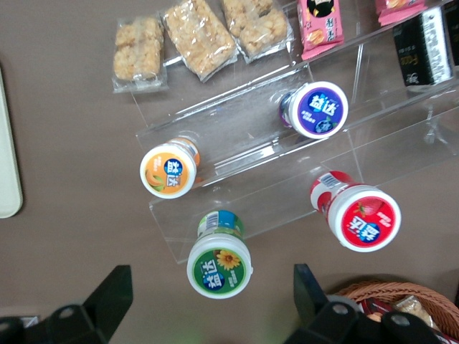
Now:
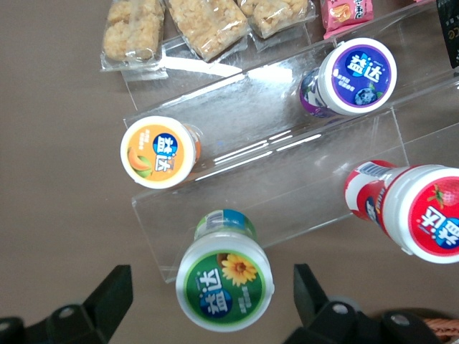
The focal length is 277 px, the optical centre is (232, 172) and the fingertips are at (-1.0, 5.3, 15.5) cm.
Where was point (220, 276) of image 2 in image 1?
[216, 264]
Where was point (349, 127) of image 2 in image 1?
[314, 145]
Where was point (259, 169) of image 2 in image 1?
[245, 177]
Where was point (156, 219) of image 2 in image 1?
[168, 218]
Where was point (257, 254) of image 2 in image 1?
[240, 249]
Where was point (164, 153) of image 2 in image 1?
[173, 173]
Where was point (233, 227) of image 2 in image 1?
[225, 228]
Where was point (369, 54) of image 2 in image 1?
[326, 94]
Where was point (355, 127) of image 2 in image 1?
[319, 145]
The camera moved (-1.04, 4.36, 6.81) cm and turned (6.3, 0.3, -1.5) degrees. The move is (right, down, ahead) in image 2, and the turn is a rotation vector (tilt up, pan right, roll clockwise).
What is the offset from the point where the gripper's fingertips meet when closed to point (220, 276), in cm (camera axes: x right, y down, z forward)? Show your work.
Match in image 1: (216, 264)
Lens distortion: small
Without the rotation = (216, 264) rotated by (-6.3, -0.3, 1.5) degrees = (211, 299)
Shift in y = 299 − 276 = 23 px
Pixels from centre = 299 − 172 = 127 px
Depth = (focal length × move down − pixels from centre × move ahead) / shift = (277 × 4.36 − 127 × 6.81) / 23 = (1207.72 − 864.87) / 23 = 342.85 / 23 = 14.9 cm
Right of the camera = (x − centre x) × depth / focal length = (220 − 232) × 14.9 / 277 = -0.6 cm
Down from the camera = (y − centre y) × depth / focal length = (276 − 172) × 14.9 / 277 = 5.6 cm
From the fingertips = (right, down, depth) − fingertips = (-0.6, 5.6, 14.9) − (-1.0, 5.3, 15.5) = (0.4, 0.3, -0.6) cm
Is that point where the fingertips would close? yes
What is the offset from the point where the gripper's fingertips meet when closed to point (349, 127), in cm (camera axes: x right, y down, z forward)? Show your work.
Match in image 1: (314, 145)
Lens distortion: small
Without the rotation = (314, 145) rotated by (-6.3, -0.3, 1.5) degrees = (312, 178)
Shift in y = 178 − 127 = 51 px
Pixels from centre = 178 − 172 = 6 px
Depth = (focal length × move down − pixels from centre × move ahead) / shift = (277 × 4.36 − 6 × 6.81) / 51 = (1207.72 − 40.86) / 51 = 1166.86 / 51 = 22.9 cm
Right of the camera = (x − centre x) × depth / focal length = (349 − 232) × 22.9 / 277 = 9.7 cm
Down from the camera = (y − centre y) × depth / focal length = (127 − 172) × 22.9 / 277 = -3.7 cm
From the fingertips = (right, down, depth) − fingertips = (9.7, -3.7, 22.9) − (-1.0, 5.3, 15.5) = (10.7, -9.0, 7.4) cm
Is that point where the fingertips would close? no
